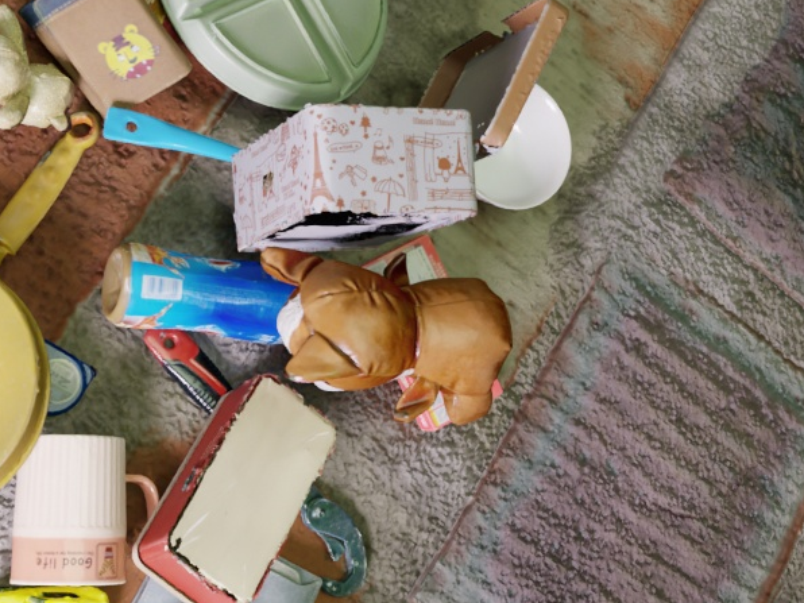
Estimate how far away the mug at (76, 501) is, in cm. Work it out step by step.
Opposite edges: (84, 434), (84, 586)
Physical size ≈ 11.2 cm
Size in pixels = 586 - 434 = 152 px
Focal length ≈ 1240 px
Depth = focal length · physical size / size in pixels = 1240 · 11.2 / 152 = 91.4 cm
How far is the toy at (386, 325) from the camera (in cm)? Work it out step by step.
Opposite edges: (265, 271), (507, 309)
Physical size ≈ 18.9 cm
Size in pixels = √((507 - 265)² + (309 - 271)²) = 245 px
Depth = focal length · physical size / size in pixels = 1240 · 18.9 / 245 = 95.7 cm
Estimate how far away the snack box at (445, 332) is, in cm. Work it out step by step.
Opposite edges: (421, 234), (465, 423)
Physical size ≈ 16.6 cm
Size in pixels = √((465 - 421)² + (423 - 234)²) = 194 px
Depth = focal length · physical size / size in pixels = 1240 · 16.6 / 194 = 106.1 cm
